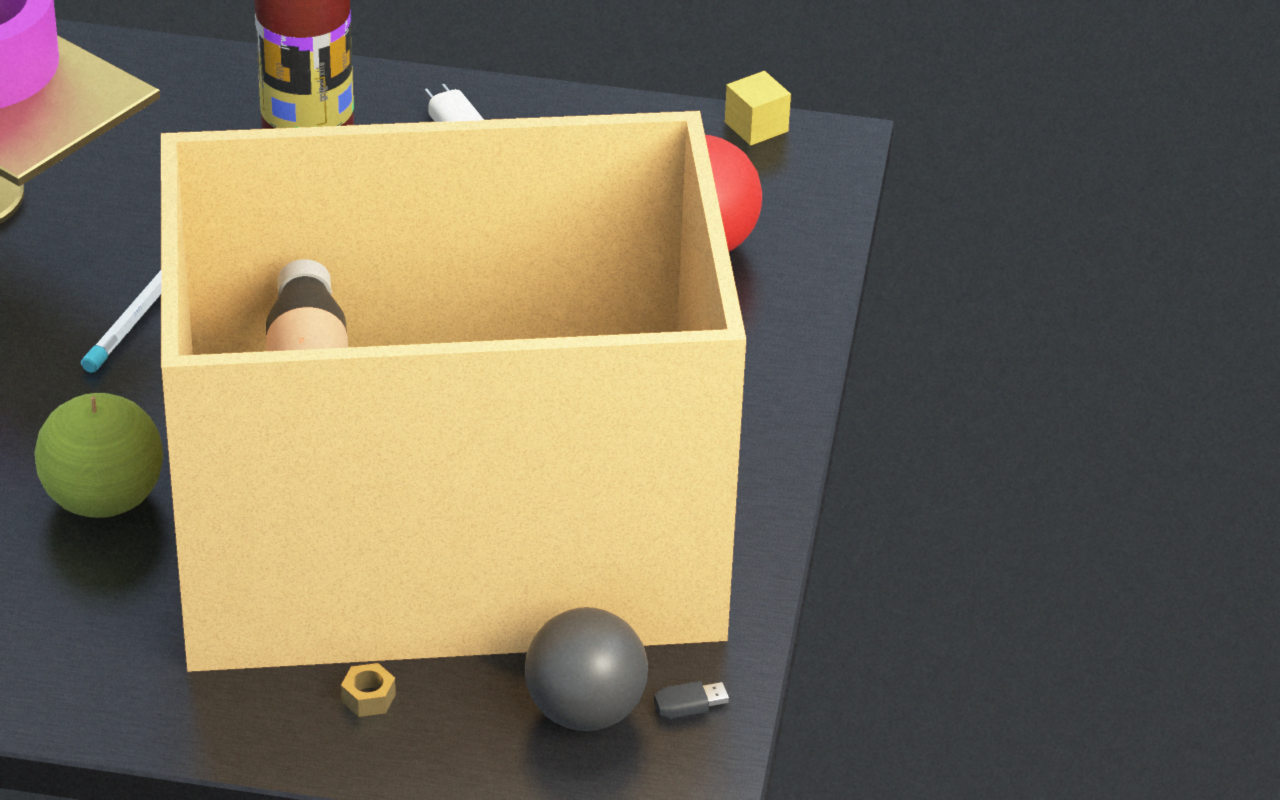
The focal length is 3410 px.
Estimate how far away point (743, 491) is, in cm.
200.1
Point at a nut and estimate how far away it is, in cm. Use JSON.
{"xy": [368, 699], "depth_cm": 184.7}
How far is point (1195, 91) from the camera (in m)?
3.718
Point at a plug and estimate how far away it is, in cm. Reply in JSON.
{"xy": [689, 699], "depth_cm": 185.7}
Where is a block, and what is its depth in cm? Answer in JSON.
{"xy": [757, 108], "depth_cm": 224.1}
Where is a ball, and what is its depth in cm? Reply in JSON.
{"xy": [586, 669], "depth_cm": 180.7}
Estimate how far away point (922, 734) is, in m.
2.978
